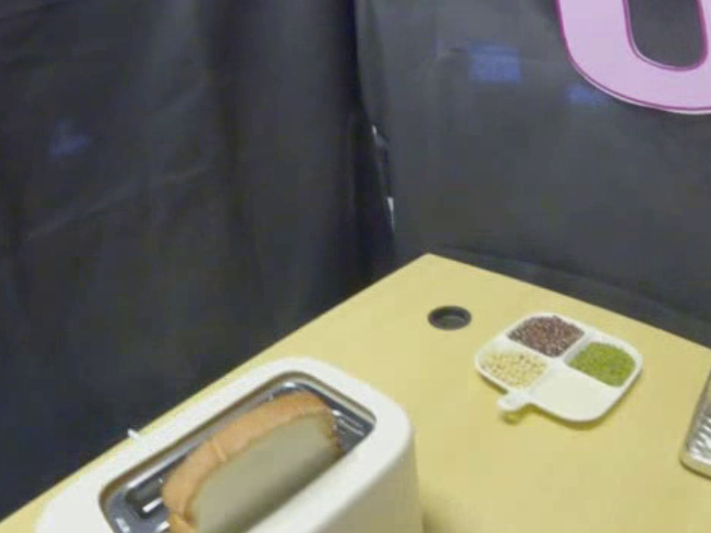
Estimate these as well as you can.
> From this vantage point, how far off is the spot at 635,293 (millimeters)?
674 millimeters
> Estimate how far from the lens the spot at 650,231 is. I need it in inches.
24.7 inches
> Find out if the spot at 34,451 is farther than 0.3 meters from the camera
Yep
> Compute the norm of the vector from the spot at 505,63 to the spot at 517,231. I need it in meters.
0.313 meters
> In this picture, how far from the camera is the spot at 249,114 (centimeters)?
75.8 centimeters
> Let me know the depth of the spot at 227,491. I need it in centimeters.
17.8 centimeters
